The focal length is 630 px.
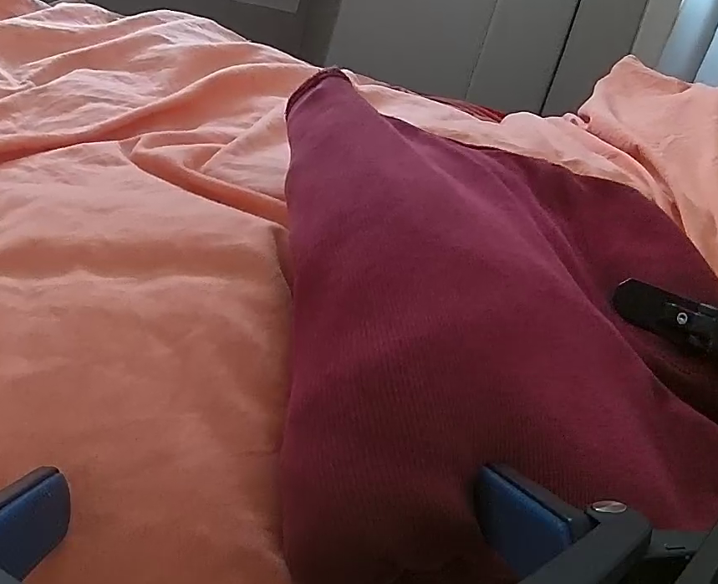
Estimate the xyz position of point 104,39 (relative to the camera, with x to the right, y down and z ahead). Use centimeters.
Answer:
(-25.1, -26.1, 56.1)

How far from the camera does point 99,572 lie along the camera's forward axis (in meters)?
0.129

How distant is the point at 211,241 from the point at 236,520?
0.113m

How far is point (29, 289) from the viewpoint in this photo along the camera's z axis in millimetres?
186

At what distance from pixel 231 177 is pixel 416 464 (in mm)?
213

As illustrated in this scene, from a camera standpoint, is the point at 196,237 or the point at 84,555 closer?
the point at 84,555

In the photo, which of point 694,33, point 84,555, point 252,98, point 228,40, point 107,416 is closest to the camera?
point 84,555

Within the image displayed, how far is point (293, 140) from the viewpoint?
0.276m

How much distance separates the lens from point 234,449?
0.548ft

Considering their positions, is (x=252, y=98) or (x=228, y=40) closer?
(x=252, y=98)

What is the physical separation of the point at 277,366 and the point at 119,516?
0.243ft

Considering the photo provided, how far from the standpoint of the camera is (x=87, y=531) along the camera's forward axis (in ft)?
0.438

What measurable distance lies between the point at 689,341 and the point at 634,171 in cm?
41.9

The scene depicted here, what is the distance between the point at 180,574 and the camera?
0.137m

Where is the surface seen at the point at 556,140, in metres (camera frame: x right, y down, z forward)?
(0.189, -0.143, 0.560)

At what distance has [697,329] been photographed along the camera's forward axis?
8.12 inches

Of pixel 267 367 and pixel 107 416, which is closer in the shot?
pixel 107 416

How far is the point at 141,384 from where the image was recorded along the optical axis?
6.64 inches

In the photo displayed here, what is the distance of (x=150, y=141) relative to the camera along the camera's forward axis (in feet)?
1.227

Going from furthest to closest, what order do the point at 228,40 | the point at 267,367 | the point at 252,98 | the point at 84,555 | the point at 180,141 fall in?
1. the point at 228,40
2. the point at 252,98
3. the point at 180,141
4. the point at 267,367
5. the point at 84,555

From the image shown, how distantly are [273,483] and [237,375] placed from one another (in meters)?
0.038

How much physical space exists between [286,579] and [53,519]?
0.200ft

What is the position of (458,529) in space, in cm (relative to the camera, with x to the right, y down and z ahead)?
(2.4, 5.3, 13.3)
